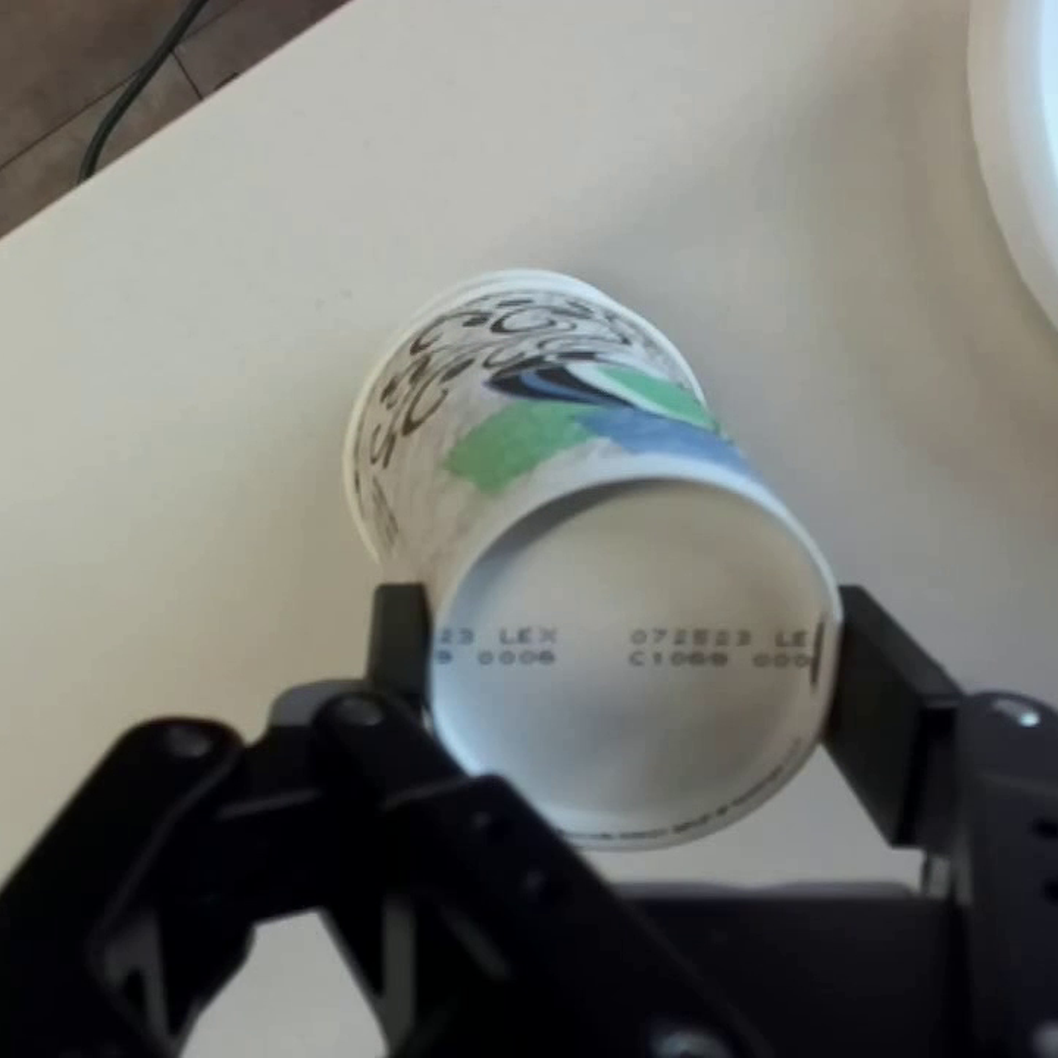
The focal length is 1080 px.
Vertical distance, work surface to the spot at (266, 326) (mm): 0
